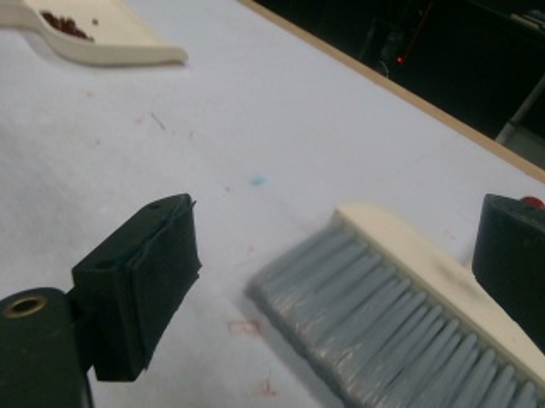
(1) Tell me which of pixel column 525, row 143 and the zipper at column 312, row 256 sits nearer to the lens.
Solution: No zipper in this image
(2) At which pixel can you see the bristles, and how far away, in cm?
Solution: column 389, row 323, 16.1 cm
